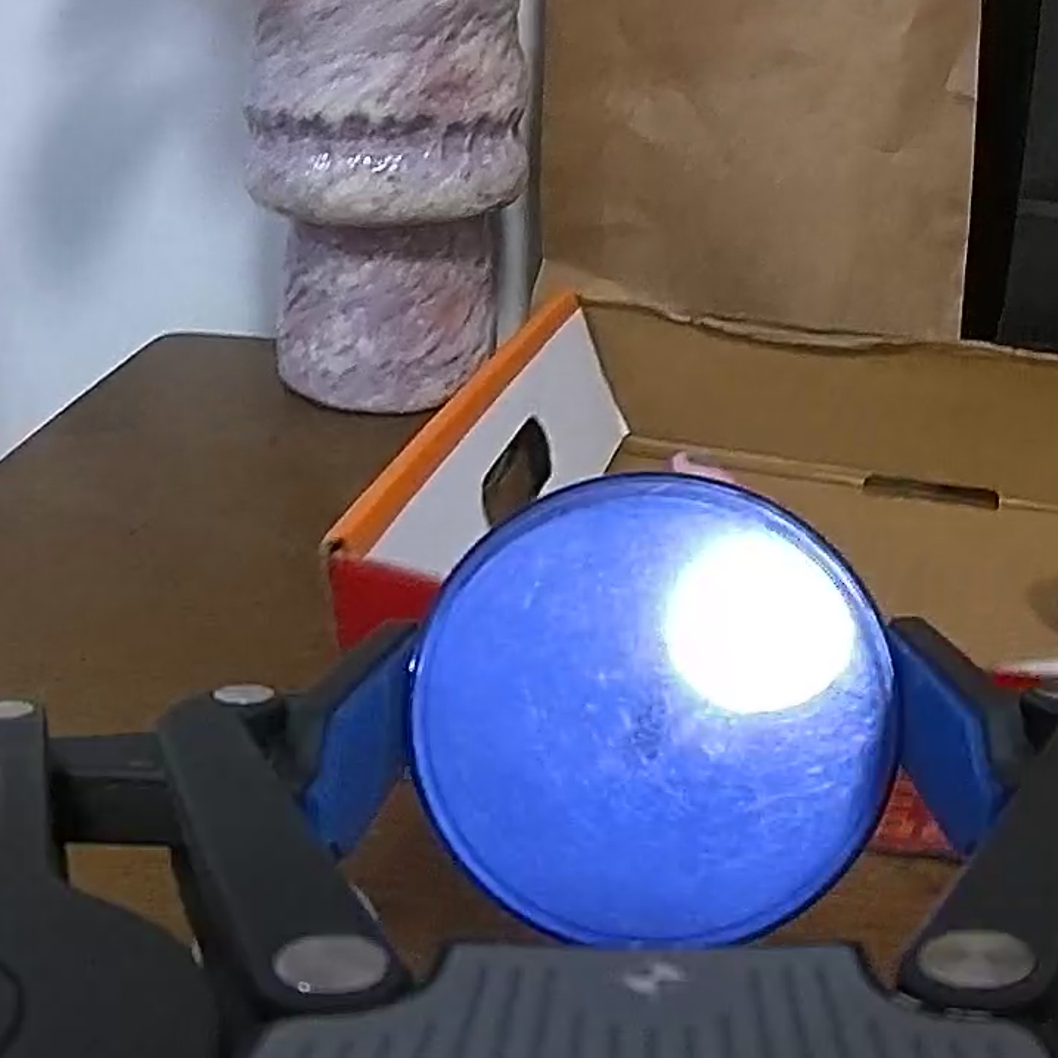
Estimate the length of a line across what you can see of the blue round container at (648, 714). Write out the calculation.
Actual size: about 6.0 cm
Opposite edges: (410, 709), (897, 709)
Size in the image = 897 - 410 = 487 px
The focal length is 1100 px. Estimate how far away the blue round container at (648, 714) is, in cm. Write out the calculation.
Depth = focal length * actual size / size in the image = 1100 * 6.0 / 487 = 13.6 cm
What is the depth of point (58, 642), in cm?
30.8
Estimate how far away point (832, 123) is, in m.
0.47
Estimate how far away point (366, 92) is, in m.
0.42
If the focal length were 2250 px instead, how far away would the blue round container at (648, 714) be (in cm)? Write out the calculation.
Depth = focal length * actual size / size in the image = 2250 * 6.0 / 487 = 27.7 cm
